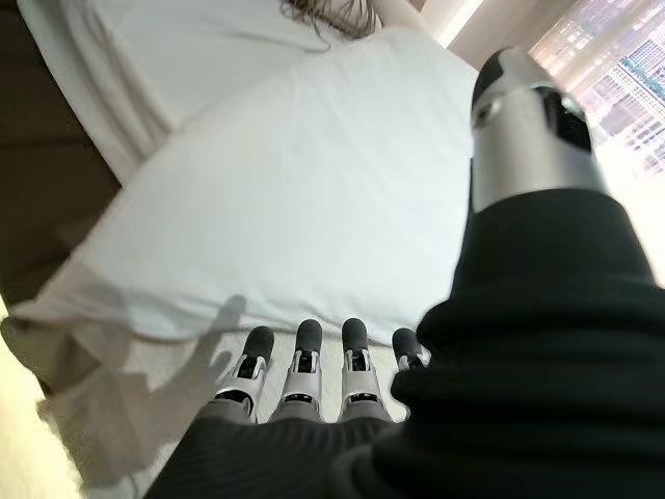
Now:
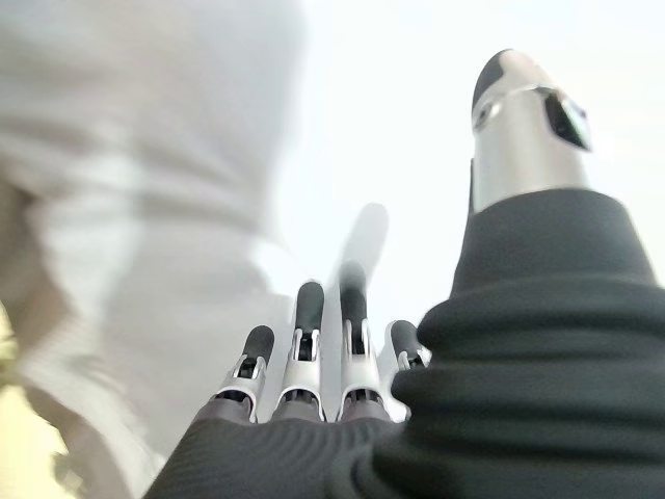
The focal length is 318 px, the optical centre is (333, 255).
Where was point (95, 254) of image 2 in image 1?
[237, 283]
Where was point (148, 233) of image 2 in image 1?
[265, 277]
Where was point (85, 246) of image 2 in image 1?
[234, 279]
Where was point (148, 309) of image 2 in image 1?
[256, 316]
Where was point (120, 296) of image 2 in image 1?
[244, 307]
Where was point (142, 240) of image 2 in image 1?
[261, 280]
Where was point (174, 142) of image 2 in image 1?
[286, 237]
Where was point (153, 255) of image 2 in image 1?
[265, 289]
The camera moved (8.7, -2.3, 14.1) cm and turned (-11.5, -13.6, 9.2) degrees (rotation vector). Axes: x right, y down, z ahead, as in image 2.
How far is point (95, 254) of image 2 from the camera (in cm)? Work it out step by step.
Match in image 1: (237, 283)
Lens distortion: small
With the camera's turn undone = (237, 283) rotated by (11.5, 13.6, -9.2) degrees = (316, 228)
Shift in x = 316 - 95 = 221 px
Pixels from centre = 316 - 333 = -17 px
Depth = (focal length * move right - pixels from centre * move ahead) / shift = (318 * 8.7 - (-17) * 14.1) / 221 = (2766.6 - (-239.7)) / 221 = 3006.3 / 221 = 13.6 cm
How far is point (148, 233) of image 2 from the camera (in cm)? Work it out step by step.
Match in image 1: (265, 277)
Lens distortion: small
With the camera's turn undone = (265, 277) rotated by (11.5, 13.6, -9.2) degrees = (340, 218)
Shift in x = 340 - 148 = 192 px
Pixels from centre = 340 - 333 = 7 px
Depth = (focal length * move right - pixels from centre * move ahead) / shift = (318 * 8.7 - 7 * 14.1) / 192 = (2766.6 - 98.7) / 192 = 2667.9 / 192 = 13.9 cm
